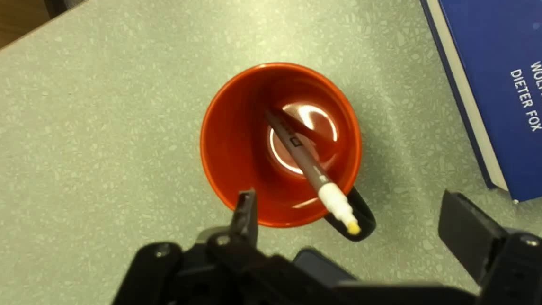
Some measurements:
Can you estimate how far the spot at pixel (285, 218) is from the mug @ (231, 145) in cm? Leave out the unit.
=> 6.1
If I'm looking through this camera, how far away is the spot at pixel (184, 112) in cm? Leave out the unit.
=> 29.2
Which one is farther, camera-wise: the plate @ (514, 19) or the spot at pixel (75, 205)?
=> no plate in view
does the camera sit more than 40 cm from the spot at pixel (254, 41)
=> nope
